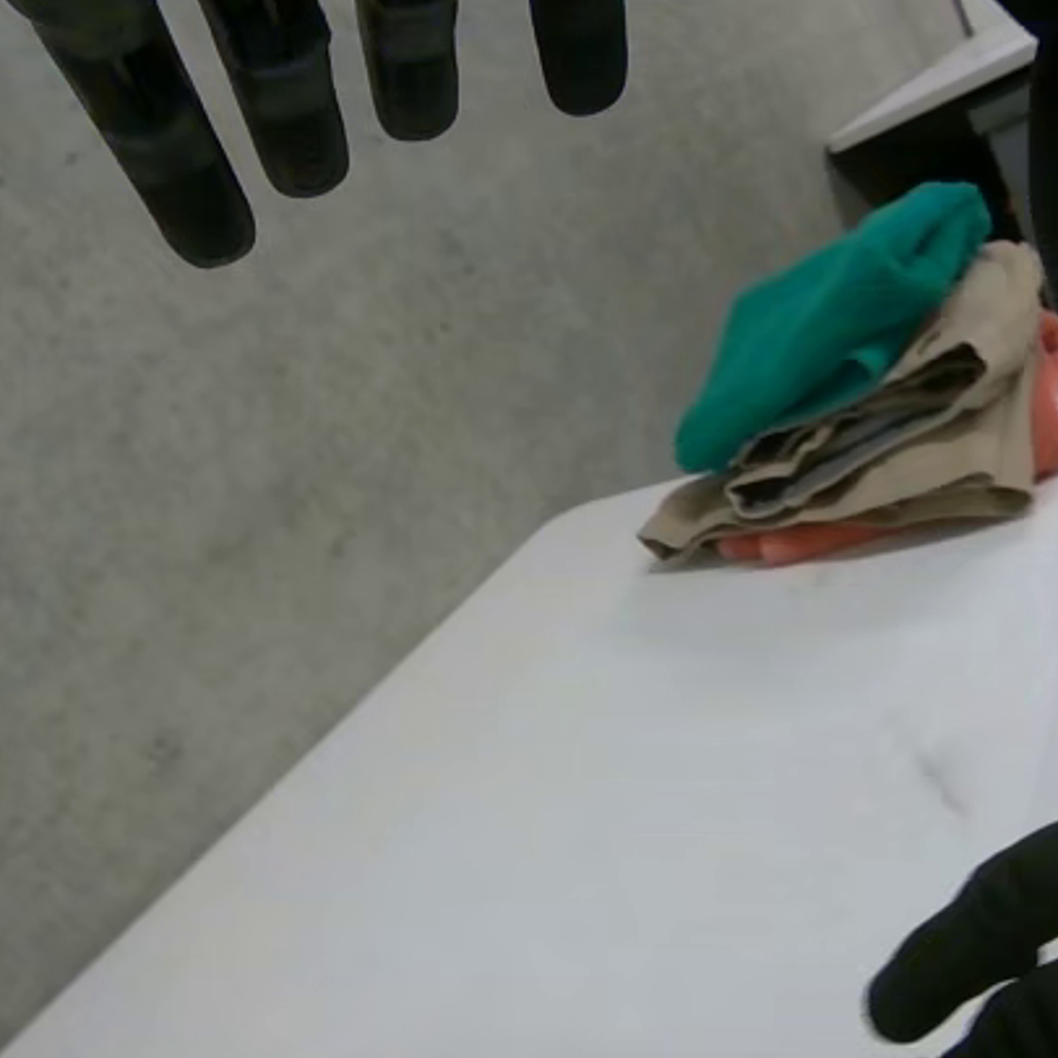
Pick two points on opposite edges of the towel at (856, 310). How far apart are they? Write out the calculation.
Actual size ≈ 21.3 cm
Edge pixels: (684, 417), (988, 229)
Apparent size = √((988 - 684)² + (417 - 229)²) = 357 px
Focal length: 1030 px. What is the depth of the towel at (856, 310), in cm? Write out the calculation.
Distance = focal length × actual size / apparent size = 1030 × 21.3 / 357 = 61.5 cm
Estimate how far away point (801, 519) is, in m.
0.600
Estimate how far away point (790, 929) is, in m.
0.362
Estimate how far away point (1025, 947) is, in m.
0.172
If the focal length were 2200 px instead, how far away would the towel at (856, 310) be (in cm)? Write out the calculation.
Distance = focal length × actual size / apparent size = 2200 × 21.3 / 357 = 131.3 cm
